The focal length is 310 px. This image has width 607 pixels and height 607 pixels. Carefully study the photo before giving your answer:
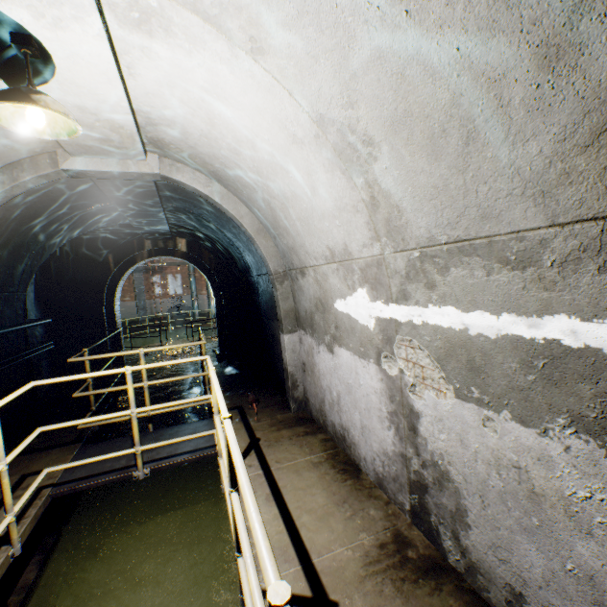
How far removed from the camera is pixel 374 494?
294cm

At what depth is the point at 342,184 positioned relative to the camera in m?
2.38

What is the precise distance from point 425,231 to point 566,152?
0.80 m

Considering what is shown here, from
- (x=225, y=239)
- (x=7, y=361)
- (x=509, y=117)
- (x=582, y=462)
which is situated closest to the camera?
(x=509, y=117)

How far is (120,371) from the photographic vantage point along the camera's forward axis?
3.49 meters

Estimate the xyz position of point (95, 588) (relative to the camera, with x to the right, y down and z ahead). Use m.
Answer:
(-2.20, 3.02, 3.25)

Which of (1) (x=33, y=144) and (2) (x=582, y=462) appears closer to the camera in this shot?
(2) (x=582, y=462)

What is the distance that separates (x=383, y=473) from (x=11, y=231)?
6.10 meters

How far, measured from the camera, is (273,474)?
3350mm

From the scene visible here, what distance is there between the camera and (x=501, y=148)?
1305 millimetres

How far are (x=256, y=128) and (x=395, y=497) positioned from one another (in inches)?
136

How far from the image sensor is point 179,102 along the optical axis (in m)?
2.74

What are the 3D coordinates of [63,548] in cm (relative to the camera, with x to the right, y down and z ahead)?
(-283, 290, 363)

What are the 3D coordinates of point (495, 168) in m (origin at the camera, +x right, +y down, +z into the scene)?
(0.86, -0.60, 1.37)

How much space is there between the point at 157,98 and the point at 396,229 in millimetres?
2442

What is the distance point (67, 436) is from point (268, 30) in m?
5.69

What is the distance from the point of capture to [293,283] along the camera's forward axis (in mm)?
4583

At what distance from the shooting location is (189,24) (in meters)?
1.90

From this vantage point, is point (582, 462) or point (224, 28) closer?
point (582, 462)

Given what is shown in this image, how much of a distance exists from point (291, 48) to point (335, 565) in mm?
3410

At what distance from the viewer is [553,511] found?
58.4 inches

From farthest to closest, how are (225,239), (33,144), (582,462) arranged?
1. (225,239)
2. (33,144)
3. (582,462)
